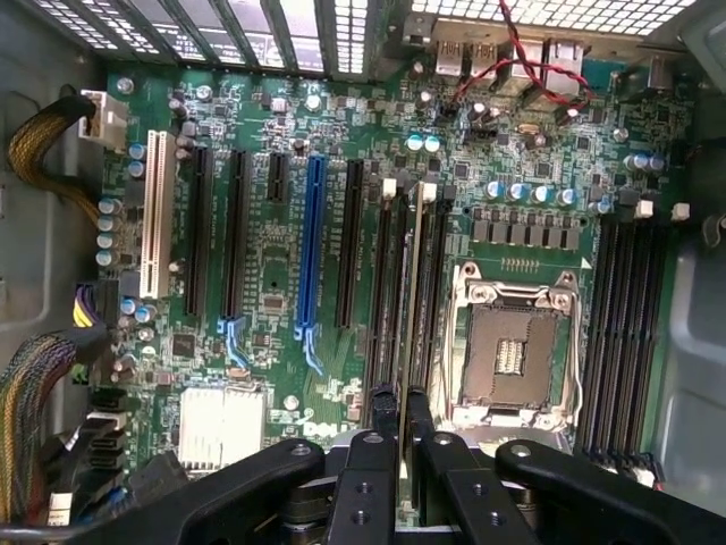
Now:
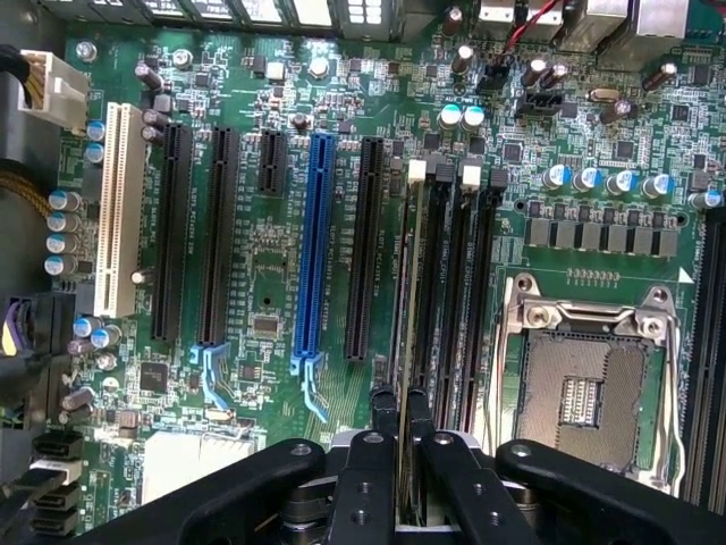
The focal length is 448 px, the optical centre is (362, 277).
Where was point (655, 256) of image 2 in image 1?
[564, 248]
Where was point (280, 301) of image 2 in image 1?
[284, 284]
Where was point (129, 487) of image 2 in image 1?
[166, 432]
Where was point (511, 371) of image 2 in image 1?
[459, 335]
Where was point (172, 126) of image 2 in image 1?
[199, 149]
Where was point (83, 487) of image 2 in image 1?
[128, 433]
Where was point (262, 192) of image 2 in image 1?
[270, 200]
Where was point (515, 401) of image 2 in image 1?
[463, 357]
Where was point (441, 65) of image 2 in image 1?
[408, 103]
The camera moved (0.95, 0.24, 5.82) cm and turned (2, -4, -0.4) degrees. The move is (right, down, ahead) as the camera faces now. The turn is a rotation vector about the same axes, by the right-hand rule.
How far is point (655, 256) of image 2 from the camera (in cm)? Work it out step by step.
Match in image 1: (564, 248)
Lens distortion: small
With the camera's turn undone = (564, 248) rotated by (-2, 4, 0.4) degrees = (603, 265)
Parallax in x = 603 - 655 = -52 px
Pixels from centre = 603 - 362 = 241 px
Depth = (focal length * move right - pixels from centre * move ahead) / parallax = (448 * 0.95 - 241 * 5.82) / (-52) = (425.6 - 1402.62) / (-52) = -977.02 / (-52) = 18.8 cm
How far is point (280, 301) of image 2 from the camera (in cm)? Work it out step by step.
Match in image 1: (284, 284)
Lens distortion: small
With the camera's turn undone = (284, 284) rotated by (-2, 4, 0.4) degrees = (316, 299)
Parallax in x = 316 - 280 = 36 px
Pixels from centre = 316 - 362 = -46 px
Depth = (focal length * move right - pixels from centre * move ahead) / parallax = (448 * 0.95 - (-46) * 5.82) / 36 = (425.6 - (-267.72)) / 36 = 693.32 / 36 = 19.3 cm
